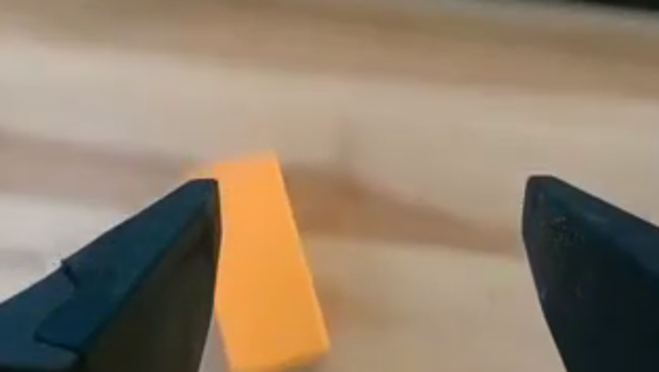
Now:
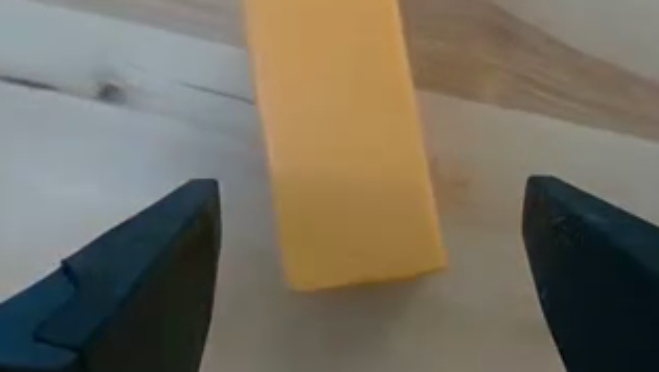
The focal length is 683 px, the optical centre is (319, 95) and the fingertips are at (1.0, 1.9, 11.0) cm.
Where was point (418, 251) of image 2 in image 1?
[313, 340]
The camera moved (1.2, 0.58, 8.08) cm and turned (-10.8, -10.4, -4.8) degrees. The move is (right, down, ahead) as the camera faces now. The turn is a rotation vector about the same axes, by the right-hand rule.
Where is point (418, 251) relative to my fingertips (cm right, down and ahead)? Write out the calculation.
In image 1: (313, 340)
Lens distortion: small
Without the rotation = (313, 340) rotated by (10.8, 10.4, 4.8) degrees = (421, 208)
Shift in y = 208 - 251 = -43 px
Pixels from centre = 208 - 95 = 113 px
Depth = (focal length × move down - pixels from centre × move ahead) / shift = (683 × 0.58 - 113 × 8.08) / (-43) = (396.14 - 913.04) / (-43) = -516.9 / (-43) = 12.0 cm
Right of the camera = (x - centre x) × depth / focal length = (418 - 319) × 12.0 / 683 = 1.7 cm
Down from the camera = (y - centre y) × depth / focal length = (251 - 95) × 12.0 / 683 = 2.7 cm
Offset = (right, down, depth) - fingertips = (1.7, 2.7, 12.0) - (1.0, 1.9, 11.0) = (0.7, 0.8, 1.0) cm
Between the fingers? maybe
